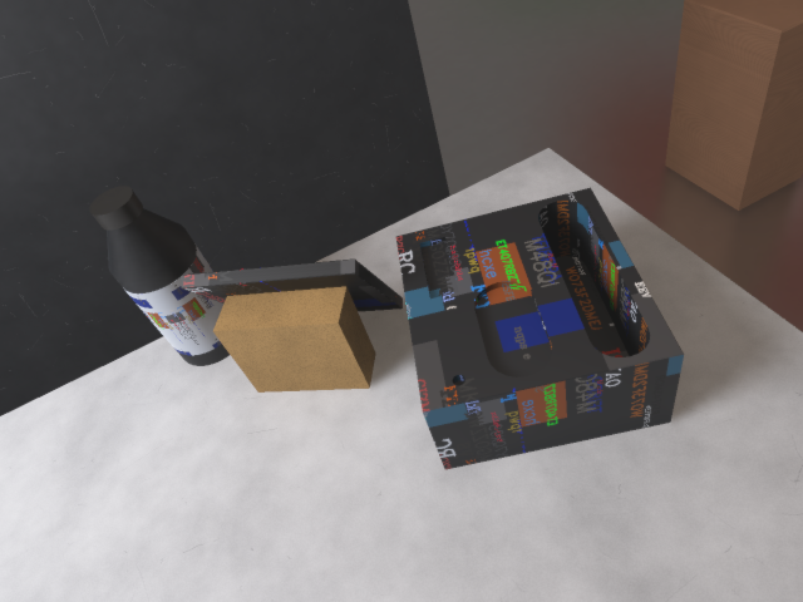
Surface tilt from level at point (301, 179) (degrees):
90°
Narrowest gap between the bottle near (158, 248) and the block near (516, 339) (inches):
6 inches
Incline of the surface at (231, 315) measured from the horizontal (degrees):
0°
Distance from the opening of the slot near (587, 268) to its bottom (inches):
2 inches
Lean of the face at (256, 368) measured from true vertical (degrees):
0°
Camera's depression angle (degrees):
46°
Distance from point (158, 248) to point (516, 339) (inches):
10 inches
